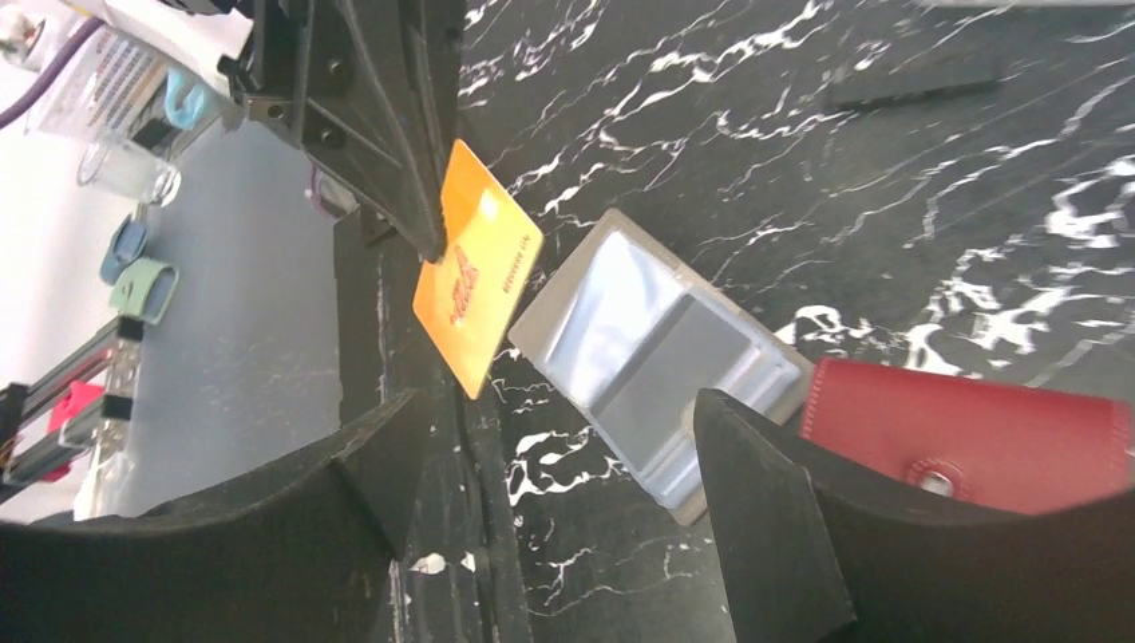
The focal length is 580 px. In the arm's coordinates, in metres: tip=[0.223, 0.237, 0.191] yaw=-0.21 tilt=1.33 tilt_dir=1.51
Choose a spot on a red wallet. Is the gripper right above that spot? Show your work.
Red wallet: pixel (1007, 448)
Spot straight below the gripper: (743, 485)
Gap right in the picture: about 0.107 m
Gap up in the picture: about -0.001 m
Picture right, in the arm's axes = (cos(yaw), sin(yaw)) = (cos(-0.21), sin(-0.21)) = (0.978, -0.208)
Picture up, in the arm's axes = (-sin(yaw), cos(yaw)) = (0.208, 0.978)
Move = gap right * picture right + gap up * picture up = 0.107 * (0.978, -0.208) + (-0.001) * (0.208, 0.978) = (0.104, -0.023) m
Target = tip + move = (0.223, 0.237) + (0.104, -0.023) = (0.327, 0.214) m
Length of the move = sqrt(0.104^2 + (-0.023)^2) = 0.107 m
Lined up (within 0.02 m)? 0.107 >= 0.02, so no
